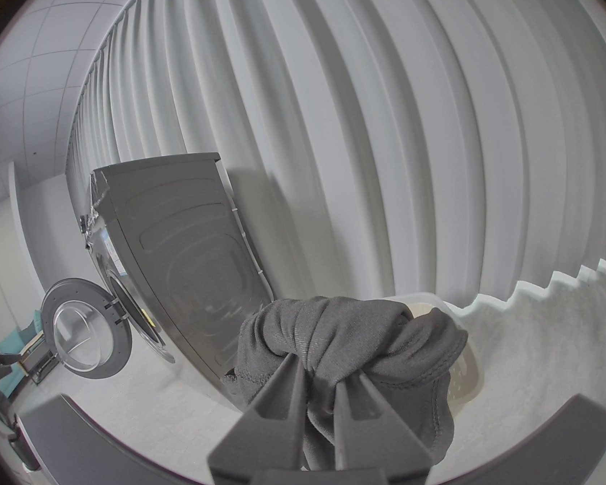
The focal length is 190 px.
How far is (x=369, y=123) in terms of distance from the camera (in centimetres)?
54.8

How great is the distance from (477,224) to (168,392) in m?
1.508

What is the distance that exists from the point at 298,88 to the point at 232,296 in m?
0.773

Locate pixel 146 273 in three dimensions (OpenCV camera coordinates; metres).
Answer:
(-0.357, 0.067, 0.352)

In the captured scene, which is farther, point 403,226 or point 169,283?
point 403,226

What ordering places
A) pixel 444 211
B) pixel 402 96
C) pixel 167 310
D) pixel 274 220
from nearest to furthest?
pixel 167 310 → pixel 402 96 → pixel 444 211 → pixel 274 220

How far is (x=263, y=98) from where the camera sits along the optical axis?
0.576 meters

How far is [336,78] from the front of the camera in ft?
1.604

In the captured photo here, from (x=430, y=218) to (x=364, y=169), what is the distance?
0.292 m

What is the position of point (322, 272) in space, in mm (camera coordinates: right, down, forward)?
(83, 129, 786)

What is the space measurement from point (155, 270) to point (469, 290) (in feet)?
3.411

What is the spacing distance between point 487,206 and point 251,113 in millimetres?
971

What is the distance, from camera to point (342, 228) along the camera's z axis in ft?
2.394

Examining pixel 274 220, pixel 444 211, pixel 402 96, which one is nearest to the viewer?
pixel 402 96

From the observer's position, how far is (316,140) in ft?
2.107

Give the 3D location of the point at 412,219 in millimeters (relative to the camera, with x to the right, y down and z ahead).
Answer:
(362, -79, 562)

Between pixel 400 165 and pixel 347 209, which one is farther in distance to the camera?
pixel 347 209

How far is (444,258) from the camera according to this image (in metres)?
0.603

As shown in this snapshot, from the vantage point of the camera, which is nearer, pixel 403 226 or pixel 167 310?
pixel 167 310

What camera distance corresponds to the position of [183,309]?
1.370 ft

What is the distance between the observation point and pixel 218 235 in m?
0.563

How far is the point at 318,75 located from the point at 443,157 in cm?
48.7

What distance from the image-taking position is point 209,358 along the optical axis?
442mm
